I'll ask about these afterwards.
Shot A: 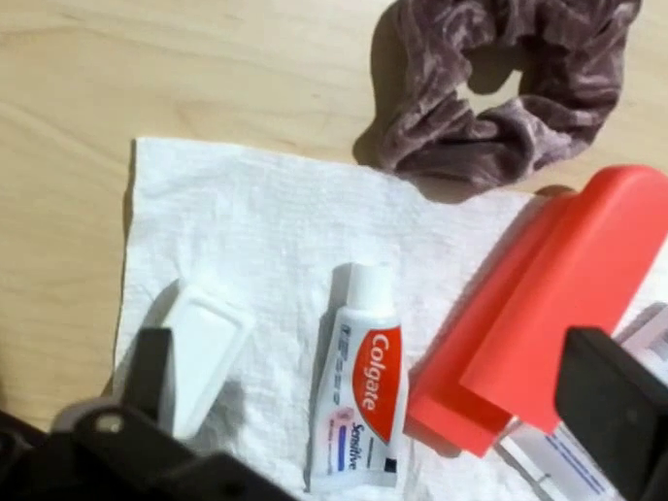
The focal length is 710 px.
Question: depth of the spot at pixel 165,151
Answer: 26.4 cm

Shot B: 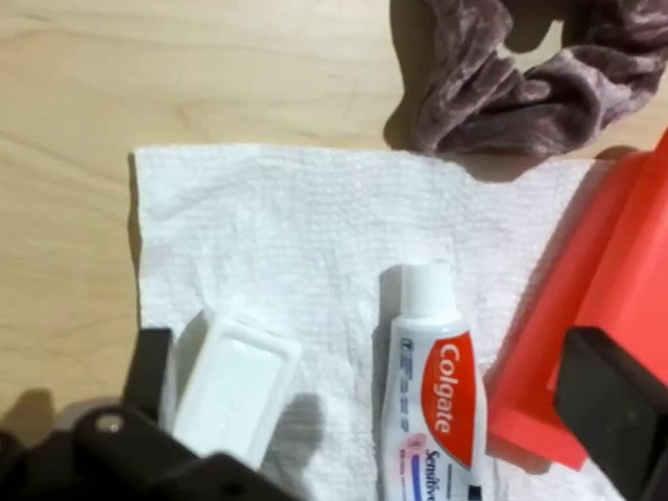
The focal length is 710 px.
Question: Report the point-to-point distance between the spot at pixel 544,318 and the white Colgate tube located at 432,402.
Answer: 5.0 cm

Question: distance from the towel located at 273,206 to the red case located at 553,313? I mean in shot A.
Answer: 11.1 cm

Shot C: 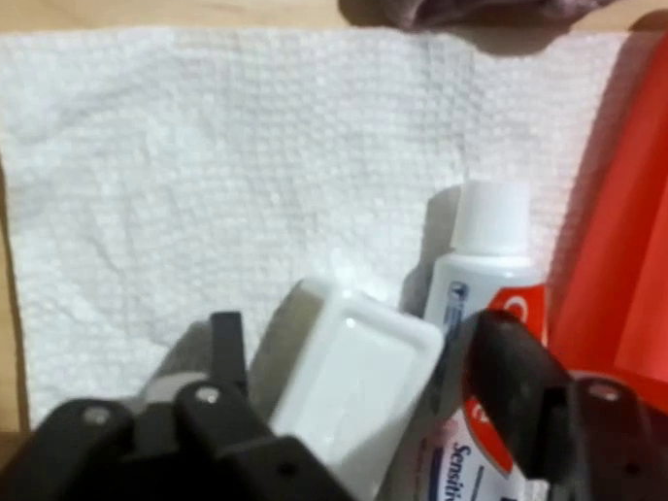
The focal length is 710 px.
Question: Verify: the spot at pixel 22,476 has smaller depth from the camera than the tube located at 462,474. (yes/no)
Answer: yes

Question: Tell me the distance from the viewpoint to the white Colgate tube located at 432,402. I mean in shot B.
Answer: 23.6 cm

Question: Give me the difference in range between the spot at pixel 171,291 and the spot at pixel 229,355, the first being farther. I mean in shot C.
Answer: 2.2 cm

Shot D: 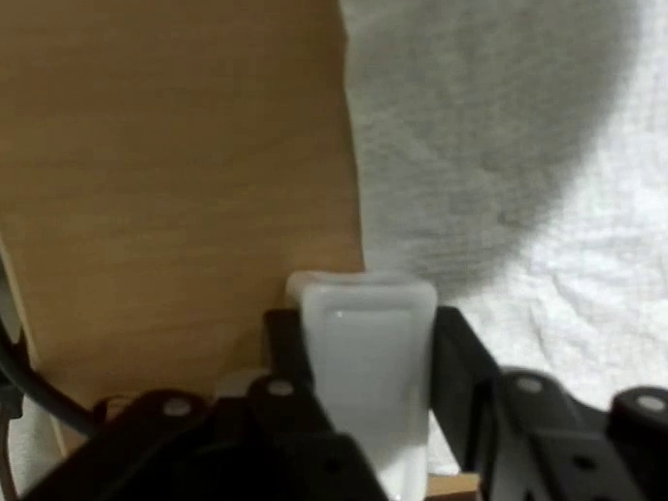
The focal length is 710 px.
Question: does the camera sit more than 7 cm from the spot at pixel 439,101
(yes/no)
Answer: yes

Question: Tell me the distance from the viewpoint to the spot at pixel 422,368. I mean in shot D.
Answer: 16.4 cm

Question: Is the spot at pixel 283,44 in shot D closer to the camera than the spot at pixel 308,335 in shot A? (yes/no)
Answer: yes

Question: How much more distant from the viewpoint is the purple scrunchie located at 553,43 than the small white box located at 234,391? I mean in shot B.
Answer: 4.4 cm

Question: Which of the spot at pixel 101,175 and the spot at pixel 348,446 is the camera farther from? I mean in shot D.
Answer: the spot at pixel 101,175

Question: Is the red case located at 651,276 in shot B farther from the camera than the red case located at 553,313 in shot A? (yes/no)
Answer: no

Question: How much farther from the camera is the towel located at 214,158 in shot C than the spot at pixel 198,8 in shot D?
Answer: 3.1 cm

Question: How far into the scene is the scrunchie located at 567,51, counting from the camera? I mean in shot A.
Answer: 27.8 cm

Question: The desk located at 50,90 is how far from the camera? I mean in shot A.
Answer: 25.4 cm

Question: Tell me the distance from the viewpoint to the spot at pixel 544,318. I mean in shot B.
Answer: 25.4 cm

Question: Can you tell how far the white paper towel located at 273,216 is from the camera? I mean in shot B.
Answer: 23.6 cm

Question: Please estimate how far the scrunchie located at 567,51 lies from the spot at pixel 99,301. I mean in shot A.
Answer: 19.8 cm

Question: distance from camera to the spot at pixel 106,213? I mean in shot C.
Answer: 15.6 cm

